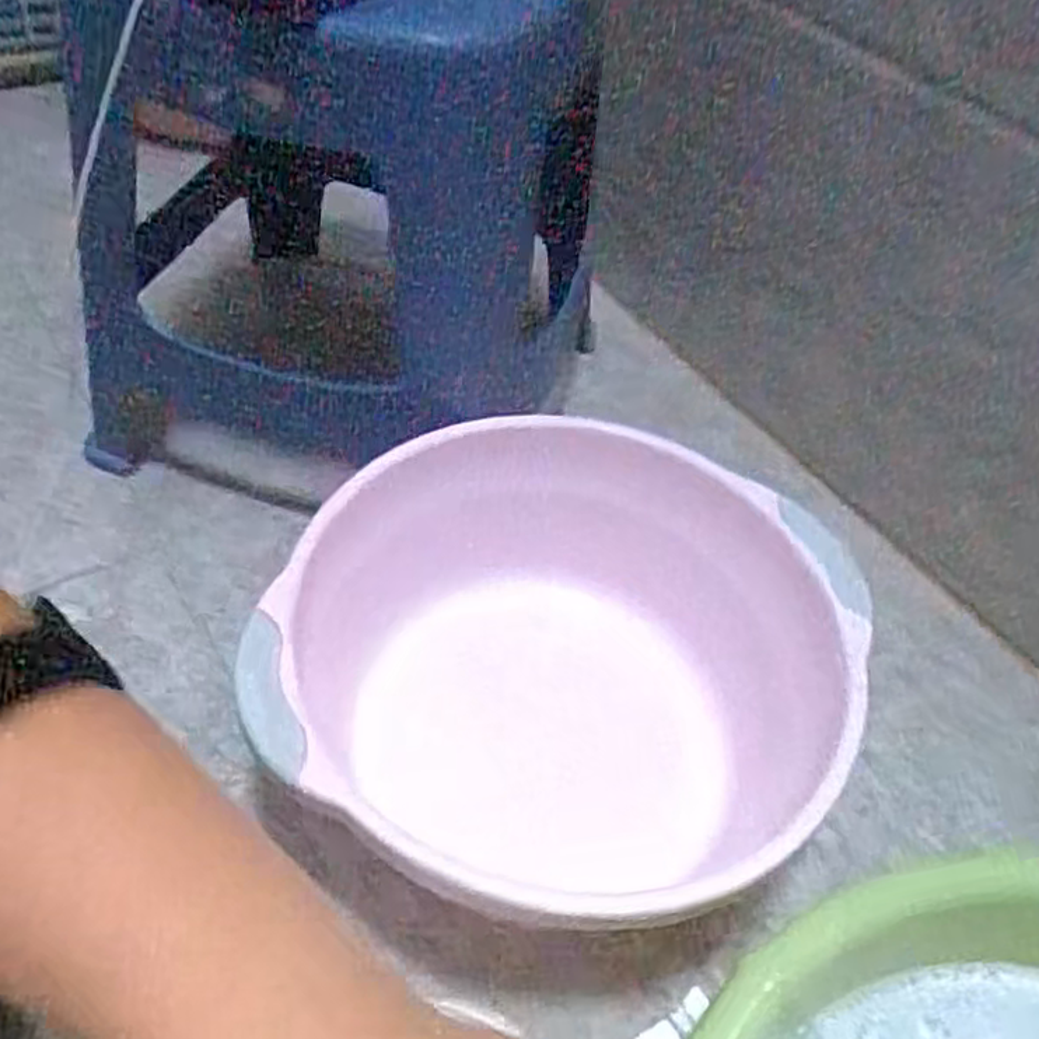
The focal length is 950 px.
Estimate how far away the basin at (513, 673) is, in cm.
48.1
